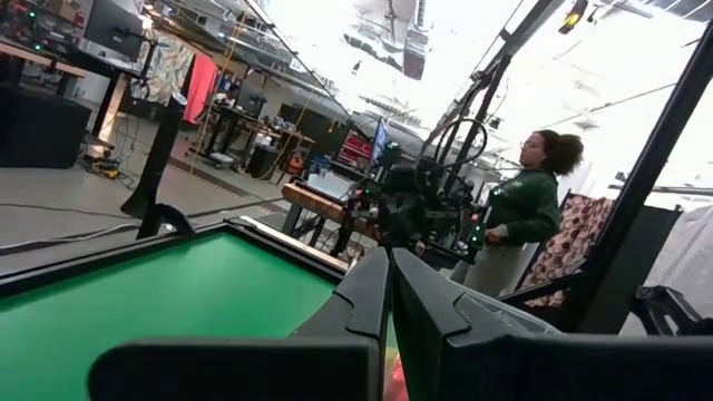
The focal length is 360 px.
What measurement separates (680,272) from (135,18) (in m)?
5.37

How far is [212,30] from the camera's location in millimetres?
5177

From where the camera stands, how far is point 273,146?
5704 mm

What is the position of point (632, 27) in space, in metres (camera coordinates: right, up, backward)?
(2.548, 1.647, -3.327)

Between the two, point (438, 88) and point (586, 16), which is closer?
point (586, 16)

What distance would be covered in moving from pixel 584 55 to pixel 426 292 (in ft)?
15.75

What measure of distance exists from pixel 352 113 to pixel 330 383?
5.70 m

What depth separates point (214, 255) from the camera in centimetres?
65.7

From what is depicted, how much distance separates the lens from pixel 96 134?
3927 millimetres

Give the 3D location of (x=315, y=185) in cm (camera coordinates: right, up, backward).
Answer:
(-26.6, 11.4, -223.3)

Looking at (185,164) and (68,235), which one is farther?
(185,164)

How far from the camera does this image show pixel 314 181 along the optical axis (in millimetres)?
2289

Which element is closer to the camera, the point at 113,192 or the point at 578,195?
the point at 113,192

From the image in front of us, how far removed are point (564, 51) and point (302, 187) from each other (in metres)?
3.55

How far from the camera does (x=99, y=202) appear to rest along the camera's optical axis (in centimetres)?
285.9

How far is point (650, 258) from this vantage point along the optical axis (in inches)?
114.58

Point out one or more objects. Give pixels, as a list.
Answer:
- person (519, 217)

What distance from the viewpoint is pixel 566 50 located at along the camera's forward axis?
3916 mm
